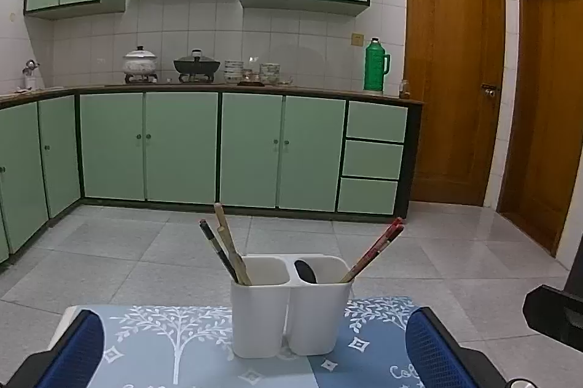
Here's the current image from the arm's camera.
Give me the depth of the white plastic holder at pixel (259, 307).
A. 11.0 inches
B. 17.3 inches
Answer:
B. 17.3 inches
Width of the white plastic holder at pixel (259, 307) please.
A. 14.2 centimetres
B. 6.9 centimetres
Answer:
B. 6.9 centimetres
